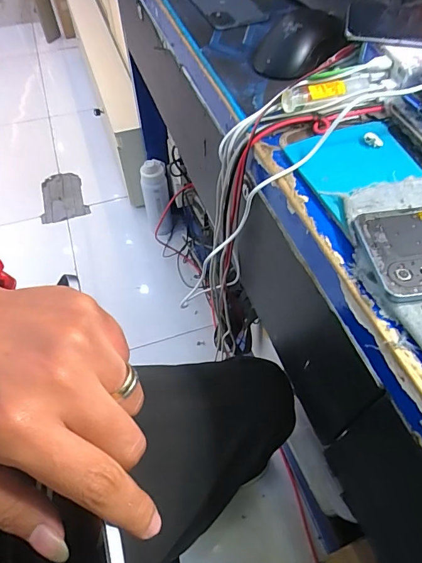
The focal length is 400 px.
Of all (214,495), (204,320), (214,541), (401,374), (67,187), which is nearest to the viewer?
(401,374)

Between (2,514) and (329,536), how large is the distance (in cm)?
88.3

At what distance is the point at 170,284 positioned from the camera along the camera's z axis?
4.226ft

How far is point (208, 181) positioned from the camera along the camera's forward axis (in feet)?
3.76

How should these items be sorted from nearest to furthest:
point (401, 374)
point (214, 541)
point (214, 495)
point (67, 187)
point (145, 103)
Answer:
1. point (401, 374)
2. point (214, 495)
3. point (214, 541)
4. point (145, 103)
5. point (67, 187)

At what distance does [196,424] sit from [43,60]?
8.287 ft

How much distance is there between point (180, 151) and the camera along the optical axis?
3.573 feet

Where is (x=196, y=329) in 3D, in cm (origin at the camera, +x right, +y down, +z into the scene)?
(-4.1, 14.0, 116.9)

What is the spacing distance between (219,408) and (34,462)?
29.8 centimetres

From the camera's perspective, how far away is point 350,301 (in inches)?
11.22

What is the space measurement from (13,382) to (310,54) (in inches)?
17.44

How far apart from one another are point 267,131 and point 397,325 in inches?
8.58

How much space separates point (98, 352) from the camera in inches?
7.35

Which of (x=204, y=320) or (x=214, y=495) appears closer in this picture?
(x=214, y=495)

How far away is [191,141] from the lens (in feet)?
3.41

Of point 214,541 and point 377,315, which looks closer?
point 377,315

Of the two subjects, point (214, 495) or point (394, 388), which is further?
point (214, 495)

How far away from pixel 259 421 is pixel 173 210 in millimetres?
1068

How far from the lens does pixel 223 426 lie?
0.43 m

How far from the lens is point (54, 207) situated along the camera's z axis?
150.9cm

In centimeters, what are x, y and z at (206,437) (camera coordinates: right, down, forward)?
(-0.4, 16.6, 42.5)

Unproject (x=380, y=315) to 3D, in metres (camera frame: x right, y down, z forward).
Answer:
(0.113, 0.023, 0.267)

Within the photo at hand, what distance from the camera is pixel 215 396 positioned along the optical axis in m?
0.45
